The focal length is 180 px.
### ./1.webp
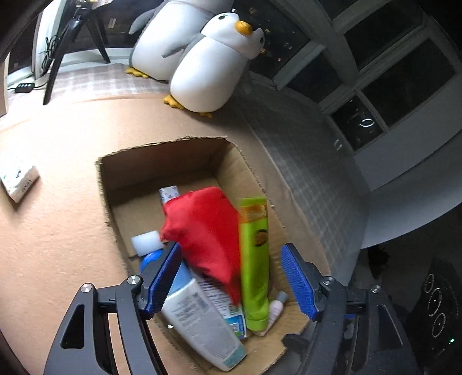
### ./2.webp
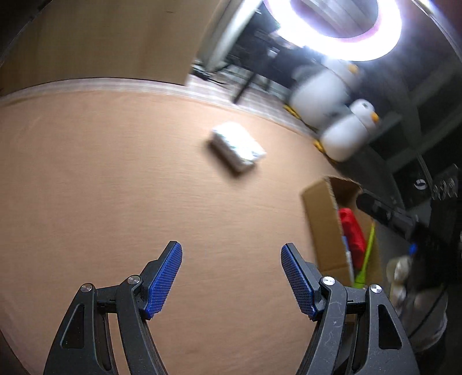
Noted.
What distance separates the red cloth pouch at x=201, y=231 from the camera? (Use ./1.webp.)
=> Roughly 15.7 cm.
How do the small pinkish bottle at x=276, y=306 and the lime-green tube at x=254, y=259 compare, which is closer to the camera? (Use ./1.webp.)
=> The lime-green tube.
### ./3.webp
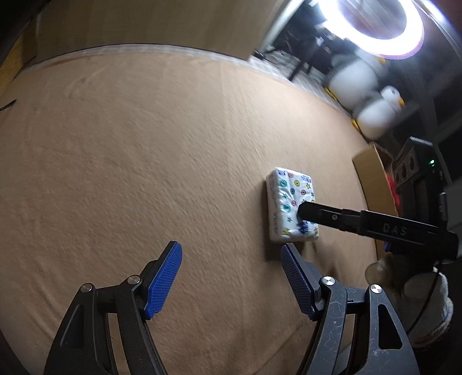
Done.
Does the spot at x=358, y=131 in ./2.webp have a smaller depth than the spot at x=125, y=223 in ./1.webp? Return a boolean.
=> False
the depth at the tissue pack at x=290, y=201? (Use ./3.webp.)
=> Roughly 16.9 cm.
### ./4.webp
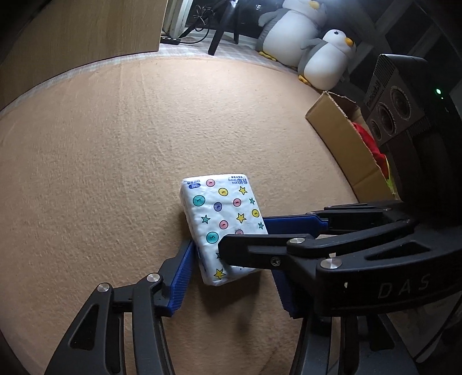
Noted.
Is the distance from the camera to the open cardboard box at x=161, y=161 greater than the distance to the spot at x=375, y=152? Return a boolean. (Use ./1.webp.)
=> False
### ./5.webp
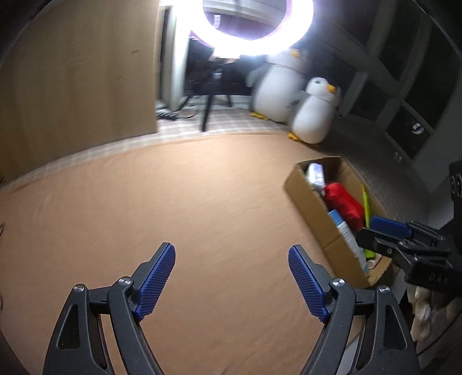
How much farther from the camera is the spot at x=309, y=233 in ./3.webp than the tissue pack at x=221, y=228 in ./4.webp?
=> 5.0 cm.
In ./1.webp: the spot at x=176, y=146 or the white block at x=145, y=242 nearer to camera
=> The white block at x=145, y=242.
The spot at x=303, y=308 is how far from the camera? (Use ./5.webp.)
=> Roughly 20.1 cm.
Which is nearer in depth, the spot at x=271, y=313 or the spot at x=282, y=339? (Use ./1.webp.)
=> The spot at x=282, y=339.
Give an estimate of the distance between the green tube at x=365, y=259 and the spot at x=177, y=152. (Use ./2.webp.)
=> Roughly 36.9 cm.
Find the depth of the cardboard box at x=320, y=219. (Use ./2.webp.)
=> Roughly 26.6 cm.
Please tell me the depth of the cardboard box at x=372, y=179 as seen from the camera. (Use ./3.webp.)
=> Roughly 26.8 cm.
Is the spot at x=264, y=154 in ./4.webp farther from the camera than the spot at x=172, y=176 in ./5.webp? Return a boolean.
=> False
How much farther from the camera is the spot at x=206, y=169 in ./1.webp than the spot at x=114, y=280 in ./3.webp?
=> 15.2 cm.
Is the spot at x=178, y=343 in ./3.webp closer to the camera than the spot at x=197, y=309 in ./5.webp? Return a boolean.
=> True
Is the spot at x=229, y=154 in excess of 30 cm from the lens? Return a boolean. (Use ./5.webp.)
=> True
